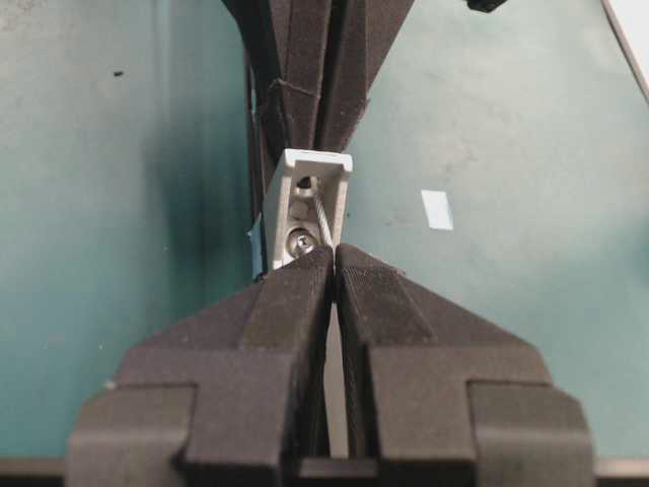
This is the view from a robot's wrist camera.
Q1. Estimate, in the real 3D scene, the distance from the surface at (608,358) to the surface at (296,245). Tell me briefly.
A1. approx 102 millimetres

Q2. Estimate, in the real 3D scene, the distance from the surface at (166,38) to the surface at (433,167). Tell me briefly.
A2. approx 122 millimetres

Q3. Estimate, in the real 3D scene, the distance from the surface at (636,442) to the surface at (526,160). Tell me briefly.
A3. approx 211 millimetres

